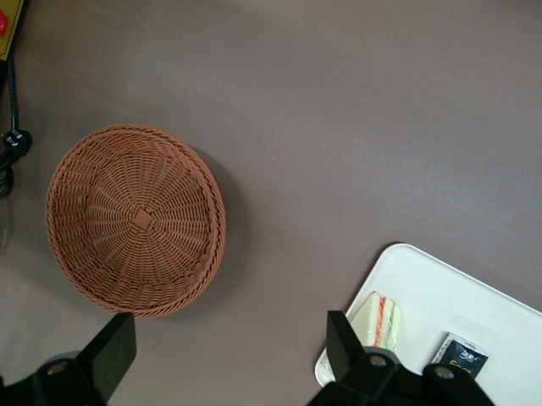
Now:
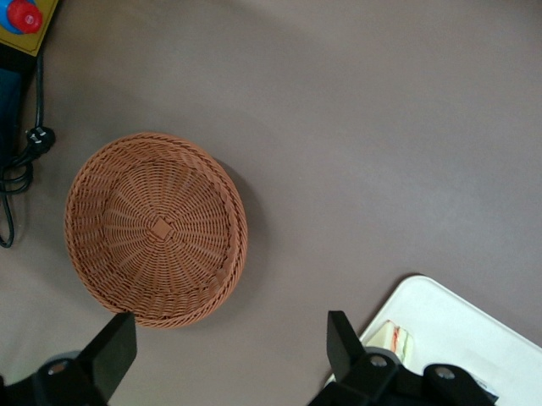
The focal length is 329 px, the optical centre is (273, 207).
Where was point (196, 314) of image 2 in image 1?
[181, 300]
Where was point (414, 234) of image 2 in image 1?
[391, 203]
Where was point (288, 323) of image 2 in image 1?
[276, 303]
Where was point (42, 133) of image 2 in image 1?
[18, 135]
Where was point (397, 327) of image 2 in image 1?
[383, 297]
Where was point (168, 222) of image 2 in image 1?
[149, 212]
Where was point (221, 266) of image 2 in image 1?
[204, 252]
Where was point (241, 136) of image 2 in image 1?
[213, 121]
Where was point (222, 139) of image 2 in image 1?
[195, 126]
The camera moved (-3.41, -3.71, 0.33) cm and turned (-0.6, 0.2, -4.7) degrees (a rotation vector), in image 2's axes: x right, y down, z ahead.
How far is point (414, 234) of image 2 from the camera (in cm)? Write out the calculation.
Match in image 1: (391, 203)
Lens distortion: small
Corrected for the turn = (391, 203) rotated by (0.6, -0.2, 4.7) degrees = (390, 209)
Disparity in y = 209 - 234 = -25 px
Pixels from centre = 209 - 207 = 2 px
Depth = (focal length * move down - pixels from centre * move ahead) / disparity = (329 * (-3.71) - 2 * 0.33) / (-25) = (-1220.59 - 0.66) / (-25) = -1221.25 / (-25) = 48.9 cm
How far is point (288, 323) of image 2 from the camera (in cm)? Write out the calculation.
Match in image 1: (276, 303)
Lens distortion: small
Corrected for the turn = (276, 303) rotated by (0.6, -0.2, 4.7) degrees = (267, 299)
Disparity in y = 299 - 323 = -24 px
Pixels from centre = 299 - 207 = 92 px
Depth = (focal length * move down - pixels from centre * move ahead) / disparity = (329 * (-3.71) - 92 * 0.33) / (-24) = (-1220.59 - 30.36) / (-24) = -1250.95 / (-24) = 52.1 cm
